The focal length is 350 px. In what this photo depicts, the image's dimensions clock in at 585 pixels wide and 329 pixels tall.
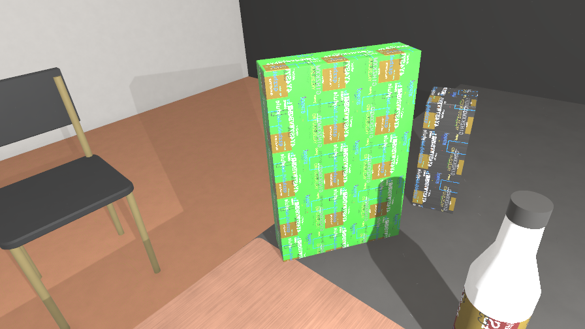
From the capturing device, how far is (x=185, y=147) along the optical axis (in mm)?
2602

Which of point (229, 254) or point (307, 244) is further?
point (229, 254)

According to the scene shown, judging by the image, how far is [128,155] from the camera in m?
2.543

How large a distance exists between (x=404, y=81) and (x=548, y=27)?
81.71 inches

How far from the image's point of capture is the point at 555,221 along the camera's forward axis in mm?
598

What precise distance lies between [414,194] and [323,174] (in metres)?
0.239

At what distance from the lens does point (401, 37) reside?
2.568m

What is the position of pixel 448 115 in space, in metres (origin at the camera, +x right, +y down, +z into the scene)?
(0.241, -0.076, 0.549)

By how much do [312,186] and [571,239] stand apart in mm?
427

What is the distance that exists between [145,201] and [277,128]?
5.989 feet

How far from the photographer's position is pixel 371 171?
1.676 ft

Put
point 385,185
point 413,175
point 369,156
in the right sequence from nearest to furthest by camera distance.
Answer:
point 369,156, point 385,185, point 413,175

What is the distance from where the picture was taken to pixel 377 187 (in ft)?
1.736

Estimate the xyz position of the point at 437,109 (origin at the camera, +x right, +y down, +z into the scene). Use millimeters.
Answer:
(226, -86, 552)

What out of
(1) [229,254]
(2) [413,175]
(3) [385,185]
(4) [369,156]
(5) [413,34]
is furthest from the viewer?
(5) [413,34]

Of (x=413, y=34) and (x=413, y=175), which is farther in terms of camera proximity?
(x=413, y=34)

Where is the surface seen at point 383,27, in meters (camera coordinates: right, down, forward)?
(0.676, -1.021, 2.633)

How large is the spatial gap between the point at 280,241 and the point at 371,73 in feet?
0.927

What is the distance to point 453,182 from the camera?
600 mm

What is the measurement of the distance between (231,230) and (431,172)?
1.338 metres

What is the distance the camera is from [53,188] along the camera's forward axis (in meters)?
1.364

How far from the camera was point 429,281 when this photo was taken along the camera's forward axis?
20.05 inches
